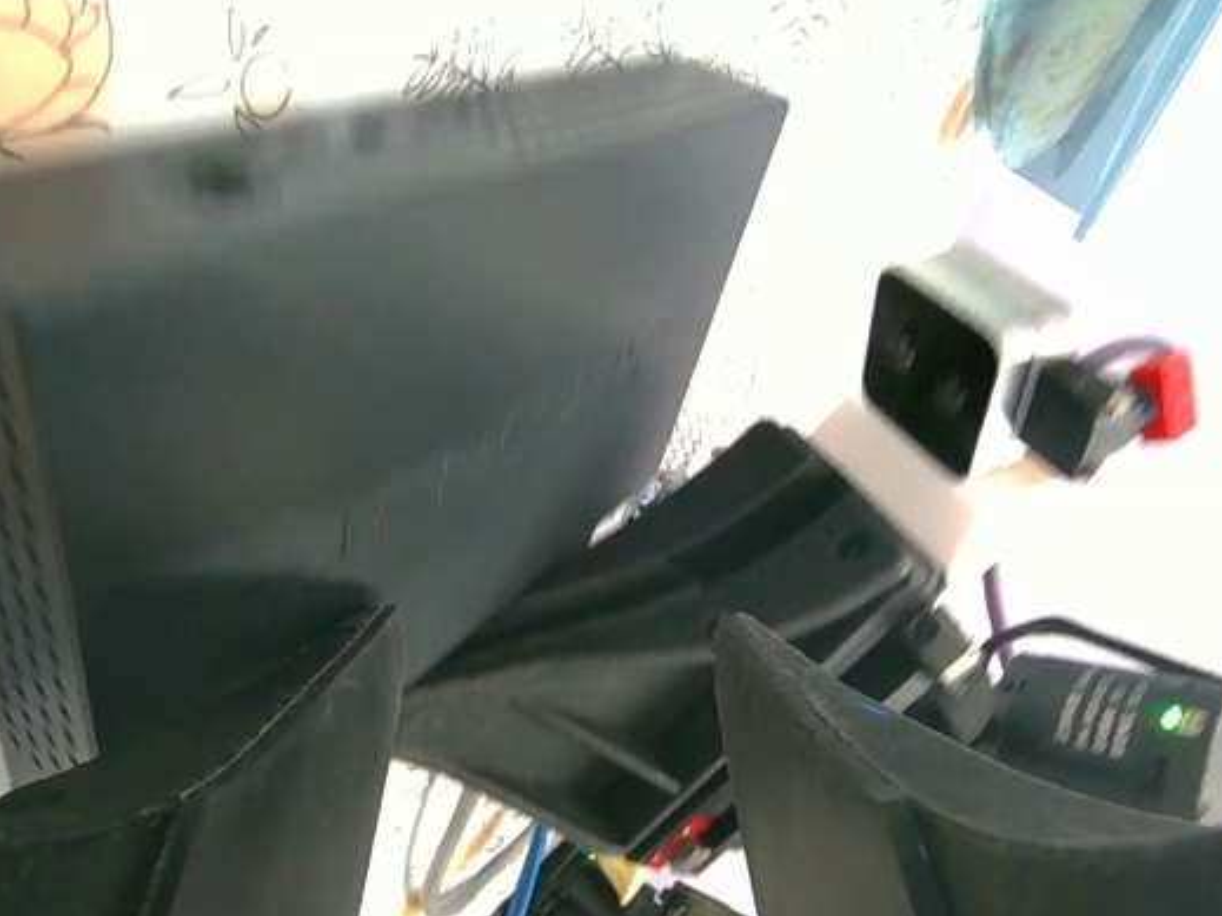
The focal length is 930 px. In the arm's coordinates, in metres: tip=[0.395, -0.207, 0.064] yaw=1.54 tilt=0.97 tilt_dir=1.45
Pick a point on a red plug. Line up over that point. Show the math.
Red plug: pixel (1169, 377)
Going straight down, the gripper lands at: (434, 553)
Offset right in the image ≈ 0.124 m
Offset up in the image ≈ -0.006 m (measured parallel to the ground, though from here the point appears above the landing spot)
Image right, in the arm's axes = (cos(yaw), sin(yaw)) = (cos(1.54), sin(1.54)) = (0.031, 1.000)
Image up, in the arm's axes = (-sin(yaw), cos(yaw)) = (-1.000, 0.031)
Move = offset right × image right + offset up × image up = 0.124 × (0.031, 1.000) + (-0.006) × (-1.000, 0.031) = (0.010, 0.124) m
Goal = tip + move = (0.395, -0.207) + (0.010, 0.124) = (0.405, -0.083) m
Length of the move = √(0.010² + 0.124²) = 0.124 m
Lined up before moving (within 0.02 m)? 0.124 ≥ 0.02, so no
